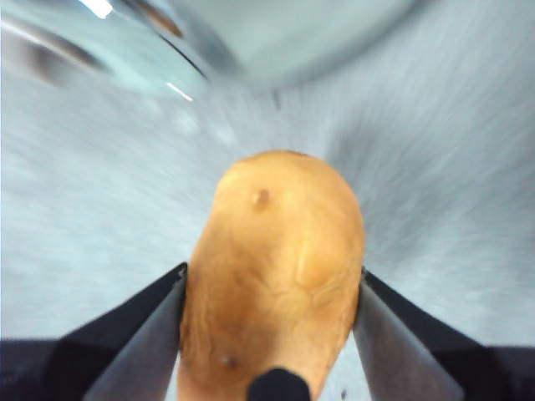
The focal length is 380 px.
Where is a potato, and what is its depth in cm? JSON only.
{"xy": [273, 275], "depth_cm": 9.2}
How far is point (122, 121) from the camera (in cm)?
22.5
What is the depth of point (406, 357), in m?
0.09
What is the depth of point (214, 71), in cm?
15.2
